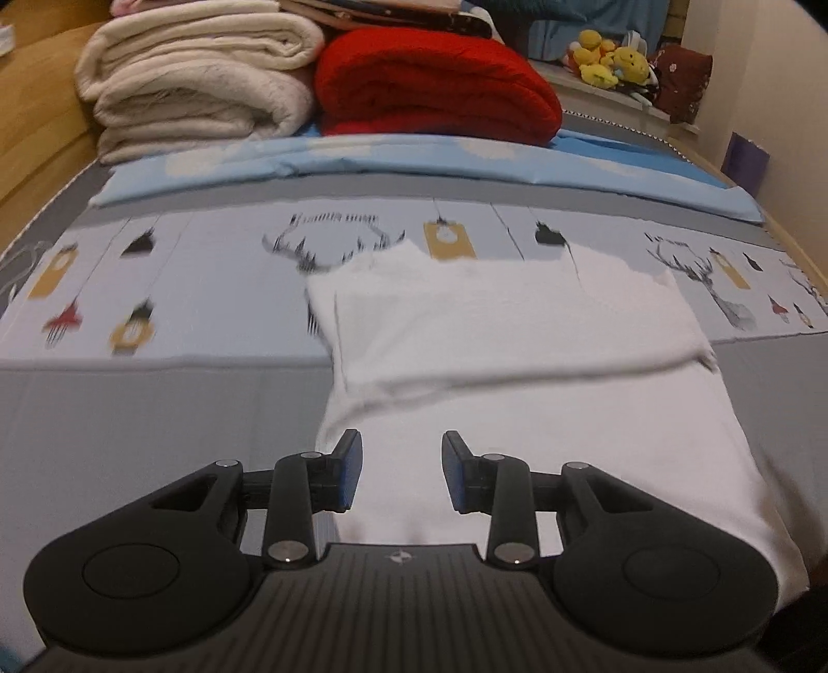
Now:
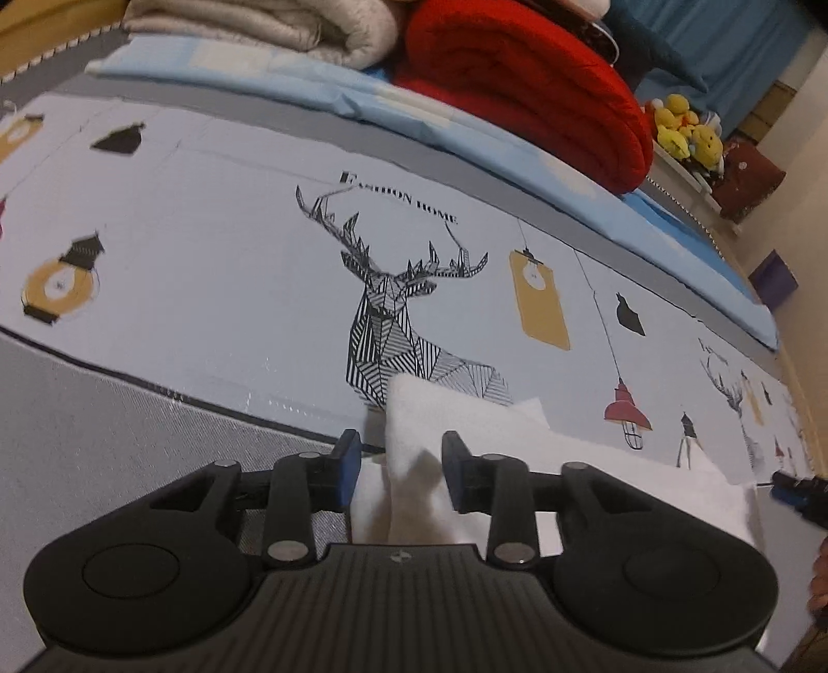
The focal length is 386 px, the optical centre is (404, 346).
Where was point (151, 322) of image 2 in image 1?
[191, 334]
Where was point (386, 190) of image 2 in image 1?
[323, 216]
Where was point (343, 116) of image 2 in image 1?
[286, 176]
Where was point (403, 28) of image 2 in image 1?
[314, 89]
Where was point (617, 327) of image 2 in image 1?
[535, 247]
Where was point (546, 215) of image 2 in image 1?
[462, 186]
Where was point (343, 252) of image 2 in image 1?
[297, 265]
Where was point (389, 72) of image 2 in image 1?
[318, 125]
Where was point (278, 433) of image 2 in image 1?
[270, 366]
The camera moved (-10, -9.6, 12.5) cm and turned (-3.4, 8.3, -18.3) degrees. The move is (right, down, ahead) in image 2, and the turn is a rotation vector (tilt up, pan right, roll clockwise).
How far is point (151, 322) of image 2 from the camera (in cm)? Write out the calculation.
In image 1: (191, 334)
Lens distortion: too large to triangulate
Depth by eye ≈ 19.6 cm
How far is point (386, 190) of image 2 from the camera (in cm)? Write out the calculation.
In image 1: (323, 216)
Lens distortion: too large to triangulate
Depth by eye ≈ 36.5 cm
